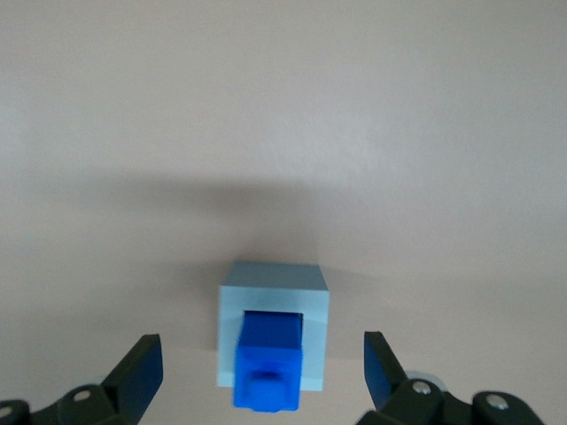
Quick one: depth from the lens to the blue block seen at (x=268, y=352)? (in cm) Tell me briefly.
That's 22.6 centimeters.
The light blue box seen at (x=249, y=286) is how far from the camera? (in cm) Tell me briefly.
The depth is 28.1 centimeters.
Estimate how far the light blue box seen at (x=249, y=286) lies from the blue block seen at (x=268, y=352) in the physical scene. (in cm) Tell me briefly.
It comes to 6.6 centimeters.
